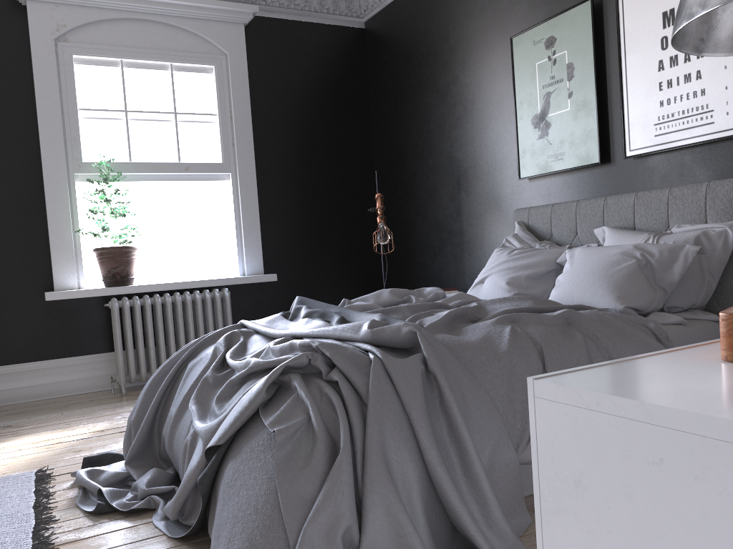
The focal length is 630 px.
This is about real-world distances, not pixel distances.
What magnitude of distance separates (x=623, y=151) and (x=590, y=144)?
0.92 feet

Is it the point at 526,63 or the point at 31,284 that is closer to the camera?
the point at 526,63

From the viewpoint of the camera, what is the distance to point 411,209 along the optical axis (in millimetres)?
6328

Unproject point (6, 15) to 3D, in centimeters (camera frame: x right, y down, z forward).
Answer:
(-299, -225, 526)

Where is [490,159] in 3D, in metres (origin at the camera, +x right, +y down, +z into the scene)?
(1.02, -1.05, 5.20)

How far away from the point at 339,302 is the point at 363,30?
116 inches

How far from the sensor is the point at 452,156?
5.65 metres

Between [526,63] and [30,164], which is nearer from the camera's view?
[526,63]

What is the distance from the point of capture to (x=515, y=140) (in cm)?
492

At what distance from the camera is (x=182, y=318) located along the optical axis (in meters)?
5.59

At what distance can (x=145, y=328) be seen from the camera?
5619 mm

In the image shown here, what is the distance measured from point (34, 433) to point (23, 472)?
92cm

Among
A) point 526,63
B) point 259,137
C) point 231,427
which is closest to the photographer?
point 231,427

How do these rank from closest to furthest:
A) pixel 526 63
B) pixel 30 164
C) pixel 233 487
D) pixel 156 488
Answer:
pixel 233 487
pixel 156 488
pixel 526 63
pixel 30 164

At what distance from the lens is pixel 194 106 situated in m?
5.90

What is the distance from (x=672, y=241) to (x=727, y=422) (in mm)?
3240

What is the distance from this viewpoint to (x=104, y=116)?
218 inches

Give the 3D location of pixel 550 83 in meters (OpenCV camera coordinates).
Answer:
(1.30, -1.44, 4.48)

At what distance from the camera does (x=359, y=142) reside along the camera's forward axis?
22.4 ft

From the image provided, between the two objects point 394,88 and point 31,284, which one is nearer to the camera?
point 31,284

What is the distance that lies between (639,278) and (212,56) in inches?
175

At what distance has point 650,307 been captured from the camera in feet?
10.6

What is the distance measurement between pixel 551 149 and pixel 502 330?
7.47 feet
